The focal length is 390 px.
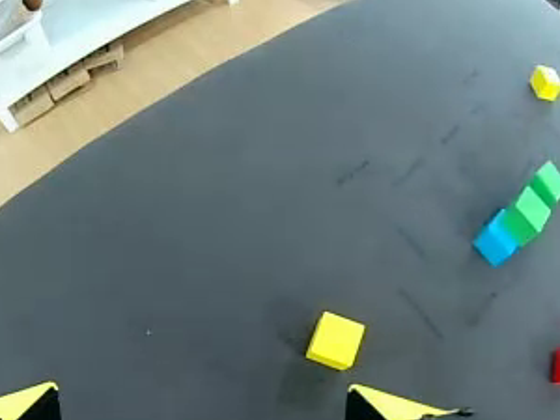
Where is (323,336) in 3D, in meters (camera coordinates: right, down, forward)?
(0.031, 0.083, 0.251)

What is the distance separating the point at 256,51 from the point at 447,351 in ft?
1.16

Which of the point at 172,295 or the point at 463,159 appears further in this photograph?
the point at 463,159

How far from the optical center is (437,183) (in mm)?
345

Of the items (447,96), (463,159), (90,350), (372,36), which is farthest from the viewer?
(372,36)

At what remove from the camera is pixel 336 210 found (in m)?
0.33

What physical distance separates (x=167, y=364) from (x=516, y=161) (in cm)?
38.9

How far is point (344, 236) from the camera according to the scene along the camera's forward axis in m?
0.32

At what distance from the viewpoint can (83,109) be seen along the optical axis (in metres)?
1.33

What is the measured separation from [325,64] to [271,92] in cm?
7.6

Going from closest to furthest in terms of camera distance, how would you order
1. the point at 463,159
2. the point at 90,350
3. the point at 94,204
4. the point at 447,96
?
1. the point at 90,350
2. the point at 94,204
3. the point at 463,159
4. the point at 447,96

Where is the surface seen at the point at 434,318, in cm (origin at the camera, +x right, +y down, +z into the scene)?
(12.5, 8.1, 28.8)

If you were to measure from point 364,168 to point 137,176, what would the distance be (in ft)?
0.67

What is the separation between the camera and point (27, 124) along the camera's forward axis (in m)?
1.30

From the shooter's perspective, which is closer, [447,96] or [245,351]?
[245,351]

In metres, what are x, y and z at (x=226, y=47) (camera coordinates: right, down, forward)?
(-0.190, -0.658, 1.485)

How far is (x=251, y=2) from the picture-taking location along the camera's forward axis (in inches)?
64.34

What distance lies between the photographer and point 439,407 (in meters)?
0.26

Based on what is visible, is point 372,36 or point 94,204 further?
point 372,36

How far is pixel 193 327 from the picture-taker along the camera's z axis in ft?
0.91

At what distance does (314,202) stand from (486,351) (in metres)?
0.19

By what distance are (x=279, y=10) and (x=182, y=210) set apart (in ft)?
5.17

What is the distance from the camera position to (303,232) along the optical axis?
318 millimetres
